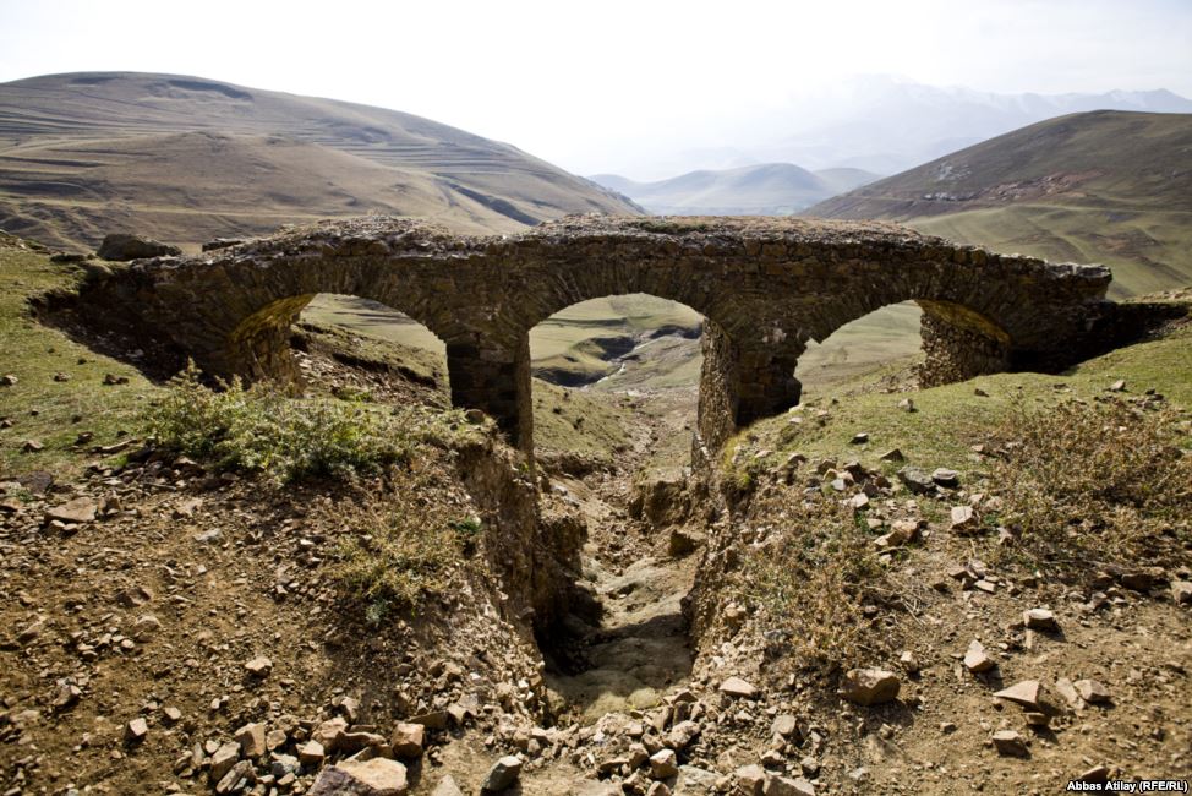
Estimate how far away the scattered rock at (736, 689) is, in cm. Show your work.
Edges: (719, 684), (759, 693)
Physical size: about 26.5 cm
Apparent size = sqrt((759 - 719)^2 + (693 - 684)^2) = 41 px
Focal length: about 660 px
Distance from the camera = focal length * physical size / apparent size = 660 * 26.5 / 41 = 426.6 cm
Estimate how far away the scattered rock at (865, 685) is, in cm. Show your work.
Edges: (839, 687), (900, 687)
Physical size: about 36.9 cm
Apparent size = 900 - 839 = 61 px
Distance from the camera = focal length * physical size / apparent size = 660 * 36.9 / 61 = 399.2 cm
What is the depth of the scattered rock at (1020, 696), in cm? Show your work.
Edges: (993, 693), (1040, 697)
Physical size: about 26.4 cm
Apparent size = sqrt((1040 - 993)^2 + (697 - 693)^2) = 47 px
Distance from the camera = focal length * physical size / apparent size = 660 * 26.4 / 47 = 370.7 cm
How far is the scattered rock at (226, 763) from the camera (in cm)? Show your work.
Edges: (239, 745), (210, 775)
Physical size: about 21.6 cm
Apparent size = sqrt((239 - 210)^2 + (775 - 745)^2) = 42 px
Distance from the camera = focal length * physical size / apparent size = 660 * 21.6 / 42 = 339.4 cm
